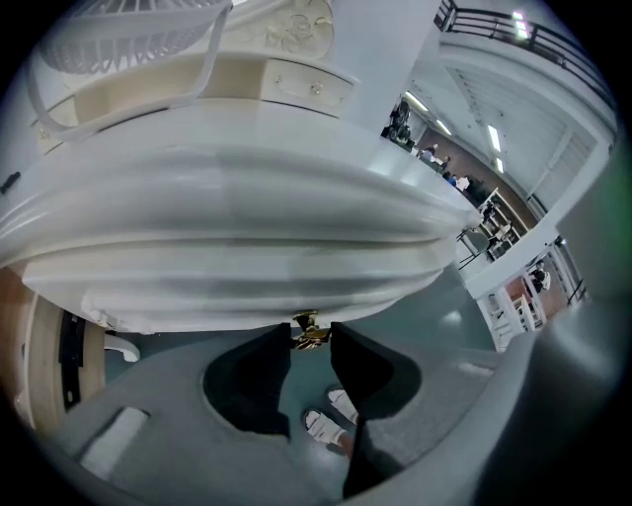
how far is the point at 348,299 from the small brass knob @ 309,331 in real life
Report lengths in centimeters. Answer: I'd say 3.5 cm.
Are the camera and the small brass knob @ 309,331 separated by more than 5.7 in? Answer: no
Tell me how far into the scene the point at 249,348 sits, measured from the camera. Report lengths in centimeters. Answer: Its depth is about 6.3 cm.
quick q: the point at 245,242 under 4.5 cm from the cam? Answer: no
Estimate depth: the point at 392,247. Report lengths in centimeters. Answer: 8.6 cm.
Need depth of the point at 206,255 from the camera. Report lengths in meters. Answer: Roughly 0.055 m.
